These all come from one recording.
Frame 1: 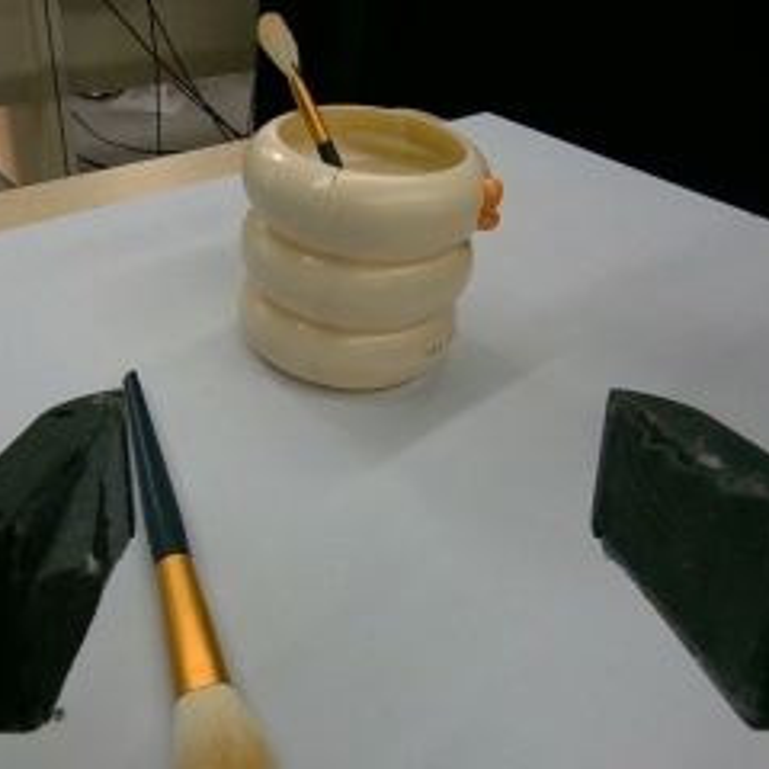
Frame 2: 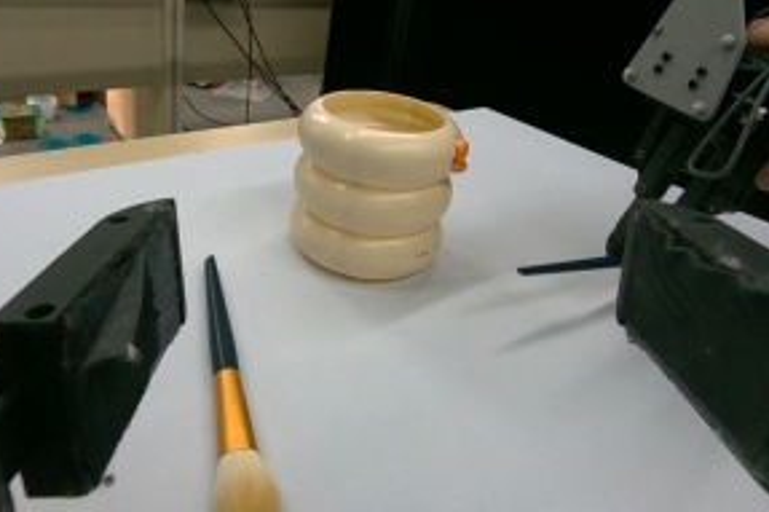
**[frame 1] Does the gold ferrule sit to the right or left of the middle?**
left

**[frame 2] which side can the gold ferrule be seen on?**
left

